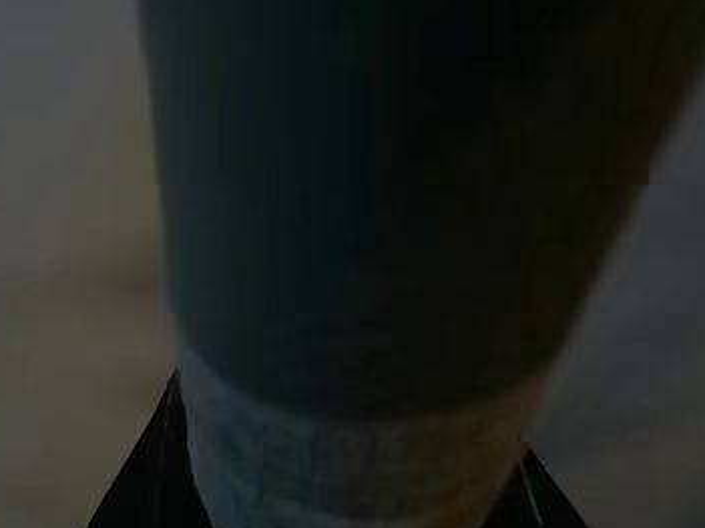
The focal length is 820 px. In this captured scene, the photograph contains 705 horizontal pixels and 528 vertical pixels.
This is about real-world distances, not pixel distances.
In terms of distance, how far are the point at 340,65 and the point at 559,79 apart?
1.2 cm

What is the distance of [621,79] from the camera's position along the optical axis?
49 mm

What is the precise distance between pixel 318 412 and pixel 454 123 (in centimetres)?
2.0

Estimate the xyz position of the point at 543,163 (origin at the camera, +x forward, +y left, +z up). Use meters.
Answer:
(0.050, -0.011, 0.006)

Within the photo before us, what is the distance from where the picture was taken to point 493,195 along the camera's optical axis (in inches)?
1.99

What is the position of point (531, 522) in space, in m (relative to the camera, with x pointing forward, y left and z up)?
(0.072, -0.015, -0.022)

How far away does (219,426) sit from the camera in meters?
0.059

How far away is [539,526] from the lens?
0.237ft

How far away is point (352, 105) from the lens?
4.8 centimetres

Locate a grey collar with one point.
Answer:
(344, 502)

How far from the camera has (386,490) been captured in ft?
0.186

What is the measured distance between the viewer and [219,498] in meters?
0.063

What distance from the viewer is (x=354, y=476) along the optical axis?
0.056 meters
